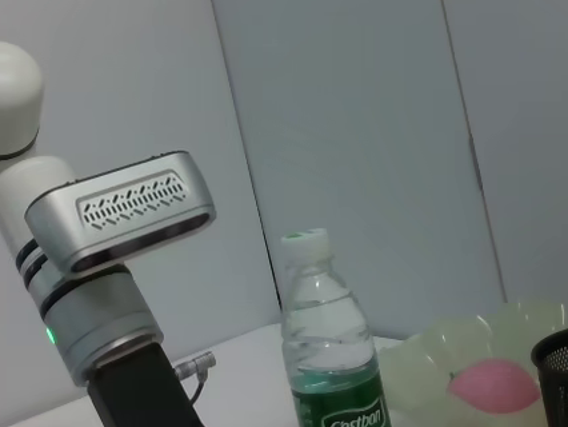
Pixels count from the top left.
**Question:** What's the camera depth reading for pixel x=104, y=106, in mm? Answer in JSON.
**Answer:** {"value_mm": 939}

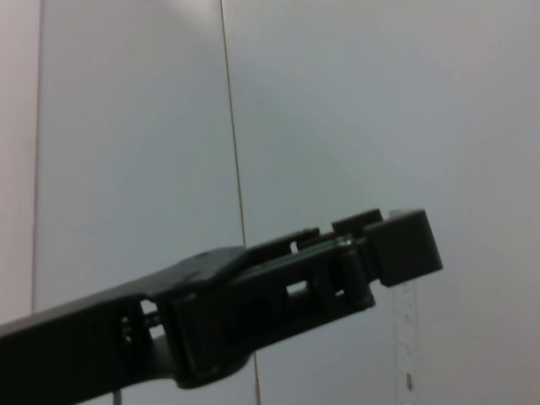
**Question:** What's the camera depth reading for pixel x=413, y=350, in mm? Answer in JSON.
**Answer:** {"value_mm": 468}

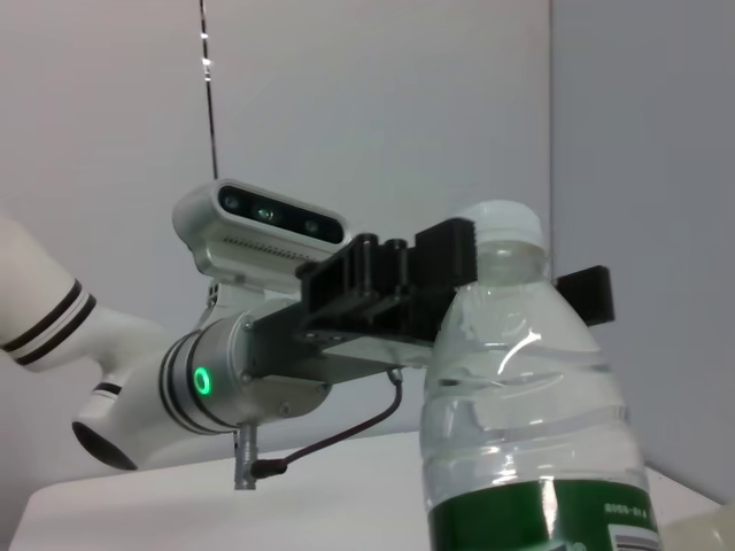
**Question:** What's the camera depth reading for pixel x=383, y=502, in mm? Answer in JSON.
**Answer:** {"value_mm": 659}

